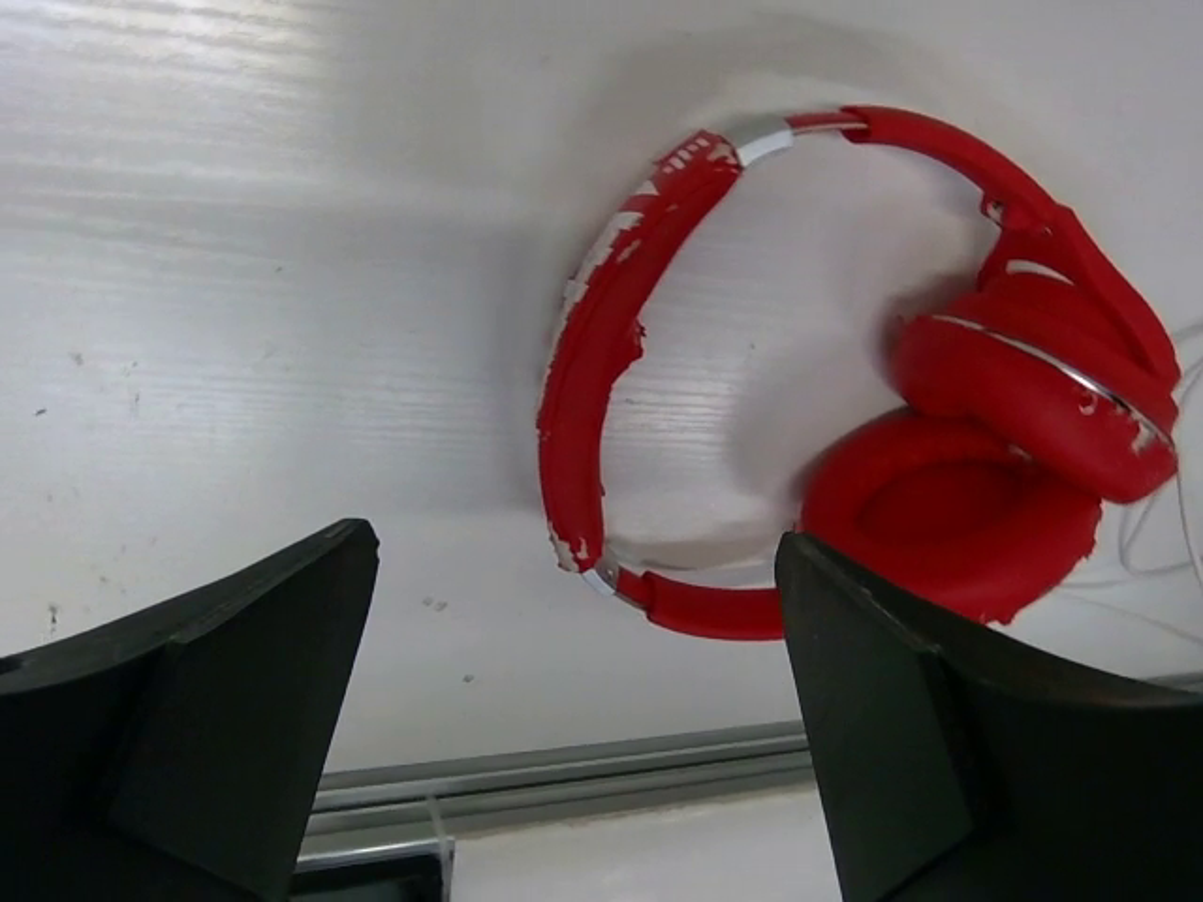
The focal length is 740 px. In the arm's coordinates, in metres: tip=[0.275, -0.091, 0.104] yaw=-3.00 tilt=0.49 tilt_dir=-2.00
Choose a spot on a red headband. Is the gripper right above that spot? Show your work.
Red headband: at (611, 286)
Where the gripper would land: (500, 377)
Offset right in the image ≈ 0.027 m
Offset up in the image ≈ 0.035 m
Image right, in the arm's axes = (cos(yaw), sin(yaw)) = (cos(-3.00), sin(-3.00)) = (-0.990, -0.141)
Image up, in the arm's axes = (-sin(yaw), cos(yaw)) = (0.141, -0.990)
Move = offset right × image right + offset up × image up = 0.027 × (-0.990, -0.141) + 0.035 × (0.141, -0.990) = (-0.022, -0.038) m
Target = tip + move = (0.275, -0.091) + (-0.022, -0.038) = (0.253, -0.129) m
Distance to move = √((-0.022)² + (-0.038)²) = 0.044 m
Lined up (within 0.02 m)? 0.044 ≥ 0.02, so no
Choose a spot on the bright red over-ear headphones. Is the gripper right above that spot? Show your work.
Bright red over-ear headphones: at (967, 497)
Where the gripper would land: (500, 377)
Offset right in the image ≈ 0.146 m
Offset up in the image ≈ -0.039 m
Image right, in the arm's axes = (cos(yaw), sin(yaw)) = (cos(-3.00), sin(-3.00)) = (-0.990, -0.141)
Image up, in the arm's axes = (-sin(yaw), cos(yaw)) = (0.141, -0.990)
Move = offset right × image right + offset up × image up = 0.146 × (-0.990, -0.141) + (-0.039) × (0.141, -0.990) = (-0.150, 0.018) m
Target = tip + move = (0.275, -0.091) + (-0.150, 0.018) = (0.125, -0.073) m
Distance to move = √((-0.150)² + 0.018²) = 0.151 m
Lined up (within 0.02 m)? 0.151 ≥ 0.02, so no
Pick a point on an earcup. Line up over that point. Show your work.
Earcup: at (925, 498)
Where the gripper would land: (500, 377)
Offset right in the image ≈ 0.136 m
Offset up in the image ≈ -0.043 m
Image right, in the arm's axes = (cos(yaw), sin(yaw)) = (cos(-3.00), sin(-3.00)) = (-0.990, -0.141)
Image up, in the arm's axes = (-sin(yaw), cos(yaw)) = (0.141, -0.990)
Move = offset right × image right + offset up × image up = 0.136 × (-0.990, -0.141) + (-0.043) × (0.141, -0.990) = (-0.141, 0.023) m
Target = tip + move = (0.275, -0.091) + (-0.141, 0.023) = (0.134, -0.068) m
Distance to move = √((-0.141)² + 0.023²) = 0.143 m
Lined up to begin with (within 0.02 m)? 0.143 ≥ 0.02, so no
